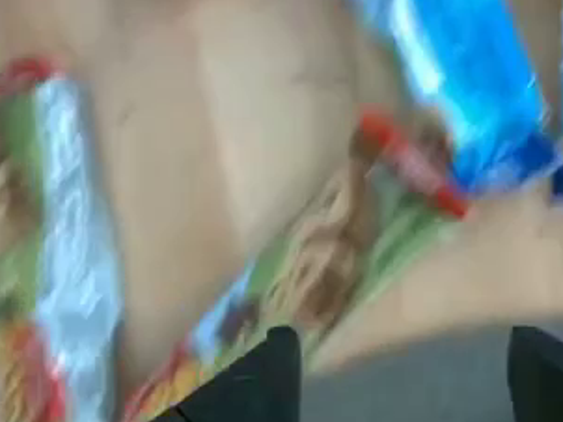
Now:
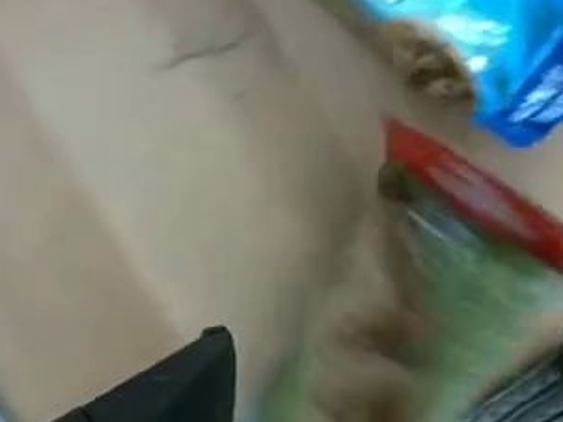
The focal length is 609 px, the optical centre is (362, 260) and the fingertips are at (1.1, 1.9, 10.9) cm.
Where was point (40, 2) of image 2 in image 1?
[234, 21]
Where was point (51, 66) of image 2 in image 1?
[226, 57]
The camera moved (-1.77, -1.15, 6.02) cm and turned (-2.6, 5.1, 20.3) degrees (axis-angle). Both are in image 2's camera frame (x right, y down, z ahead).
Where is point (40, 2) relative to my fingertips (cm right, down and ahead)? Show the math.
In image 1: (234, 21)
Lens distortion: small
With the camera's turn undone = (234, 21) rotated by (2.6, -5.1, -20.3) degrees = (90, 54)
Disparity in y = 54 - 2 = 52 px
Pixels from centre = 54 - 260 = -206 px
Depth = (focal length * move down - pixels from centre * move ahead) / disparity = (609 * (-1.15) - (-206) * 6.02) / 52 = (-700.35 - (-1240.12)) / 52 = 539.77 / 52 = 10.4 cm
Right of the camera = (x - centre x) * depth / focal length = (40 - 362) * 10.4 / 609 = -5.5 cm
Down from the camera = (y - centre y) * depth / focal length = (2 - 260) * 10.4 / 609 = -4.4 cm
Offset = (right, down, depth) - fingertips = (-5.5, -4.4, 10.4) - (1.1, 1.9, 10.9) = (-6.6, -6.3, -0.5) cm
Between the fingers? no
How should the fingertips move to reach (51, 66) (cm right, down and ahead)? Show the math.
In image 1: (226, 57)
Lens distortion: small
With the camera's turn undone = (226, 57) rotated by (2.6, -5.1, -20.3) degrees = (96, 93)
Disparity in x = 96 - 51 = 45 px
Pixels from centre = 96 - 362 = -266 px
Depth = (focal length * move right - pixels from centre * move ahead) / disparity = (609 * (-1.77) - (-266) * 6.02) / 45 = (-1077.93 - (-1601.32)) / 45 = 523.39 / 45 = 11.6 cm
Right of the camera = (x - centre x) * depth / focal length = (51 - 362) * 11.6 / 609 = -5.9 cm
Down from the camera = (y - centre y) * depth / focal length = (66 - 260) * 11.6 / 609 = -3.7 cm
Offset = (right, down, depth) - fingertips = (-5.9, -3.7, 11.6) - (1.1, 1.9, 10.9) = (-7.0, -5.6, 0.7) cm
Between the fingers? no
